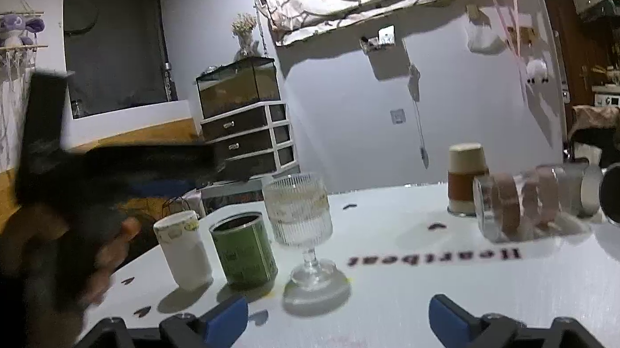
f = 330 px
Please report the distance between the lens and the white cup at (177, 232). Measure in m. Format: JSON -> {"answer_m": 0.395}
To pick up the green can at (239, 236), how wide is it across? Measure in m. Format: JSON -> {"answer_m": 0.068}
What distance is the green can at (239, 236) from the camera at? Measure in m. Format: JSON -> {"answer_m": 0.385}
